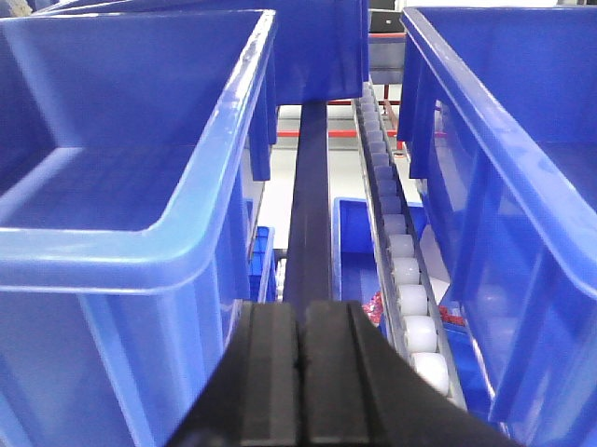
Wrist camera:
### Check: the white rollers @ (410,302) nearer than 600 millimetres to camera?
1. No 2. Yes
2.

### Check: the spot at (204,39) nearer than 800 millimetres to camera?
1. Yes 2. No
1.

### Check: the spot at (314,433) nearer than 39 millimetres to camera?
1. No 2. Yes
1.

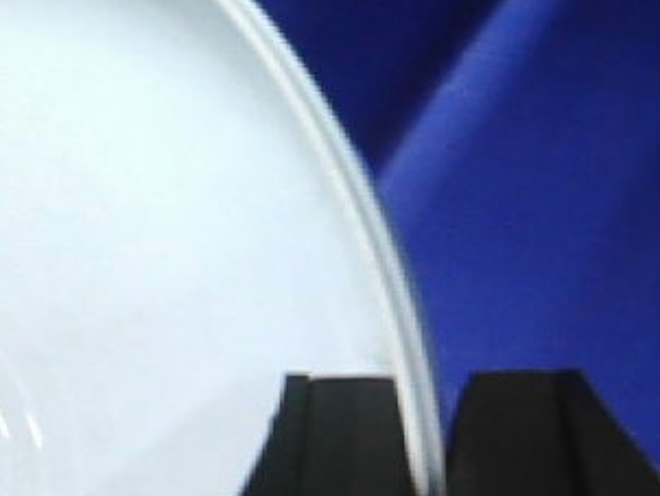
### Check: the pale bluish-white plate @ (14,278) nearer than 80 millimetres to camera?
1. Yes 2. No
2.

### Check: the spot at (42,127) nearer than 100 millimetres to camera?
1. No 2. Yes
1.

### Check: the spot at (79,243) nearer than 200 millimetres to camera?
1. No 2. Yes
2.

